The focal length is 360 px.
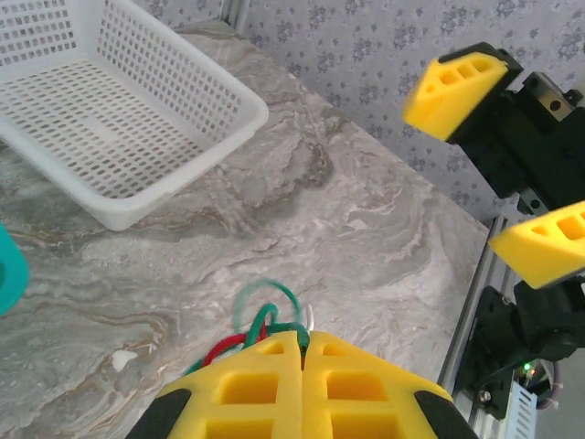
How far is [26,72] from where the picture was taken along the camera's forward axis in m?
0.477

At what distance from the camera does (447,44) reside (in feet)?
2.047

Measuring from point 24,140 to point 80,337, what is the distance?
183mm

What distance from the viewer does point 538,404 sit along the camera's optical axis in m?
0.485

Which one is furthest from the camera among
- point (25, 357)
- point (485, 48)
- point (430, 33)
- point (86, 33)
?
point (430, 33)

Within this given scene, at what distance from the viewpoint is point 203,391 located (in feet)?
0.208

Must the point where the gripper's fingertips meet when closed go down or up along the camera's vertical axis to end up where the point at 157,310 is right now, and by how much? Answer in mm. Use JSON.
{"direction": "down", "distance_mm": 59}

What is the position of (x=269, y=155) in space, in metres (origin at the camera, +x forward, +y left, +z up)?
(0.571, 0.044, 0.102)

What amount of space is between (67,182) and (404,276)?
0.436 meters

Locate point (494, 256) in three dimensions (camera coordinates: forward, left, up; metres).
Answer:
(0.639, -0.354, -0.065)

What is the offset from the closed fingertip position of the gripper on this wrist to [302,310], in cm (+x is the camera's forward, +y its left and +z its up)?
(34.1, -0.5, -7.4)

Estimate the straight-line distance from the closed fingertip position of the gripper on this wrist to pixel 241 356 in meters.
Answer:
0.022

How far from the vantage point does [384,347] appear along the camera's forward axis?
0.446m

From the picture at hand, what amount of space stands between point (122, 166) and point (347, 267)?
323 millimetres

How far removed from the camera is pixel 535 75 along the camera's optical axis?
21.6cm

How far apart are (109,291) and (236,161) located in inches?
10.11

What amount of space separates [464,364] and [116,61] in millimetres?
652

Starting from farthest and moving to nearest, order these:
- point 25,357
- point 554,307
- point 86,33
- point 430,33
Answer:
1. point 430,33
2. point 86,33
3. point 554,307
4. point 25,357

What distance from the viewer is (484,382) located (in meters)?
0.454

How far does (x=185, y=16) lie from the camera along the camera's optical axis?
2.334ft

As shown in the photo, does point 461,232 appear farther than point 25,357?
Yes

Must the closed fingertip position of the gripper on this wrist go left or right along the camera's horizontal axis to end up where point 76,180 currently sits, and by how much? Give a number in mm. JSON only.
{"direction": "left", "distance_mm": 192}

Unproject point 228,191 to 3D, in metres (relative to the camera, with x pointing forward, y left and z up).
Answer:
(0.499, 0.094, 0.039)

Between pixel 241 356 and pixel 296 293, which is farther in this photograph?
pixel 296 293

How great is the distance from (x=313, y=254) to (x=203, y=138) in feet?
0.756

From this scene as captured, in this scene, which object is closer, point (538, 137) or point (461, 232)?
point (538, 137)

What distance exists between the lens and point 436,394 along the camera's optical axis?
0.062 m
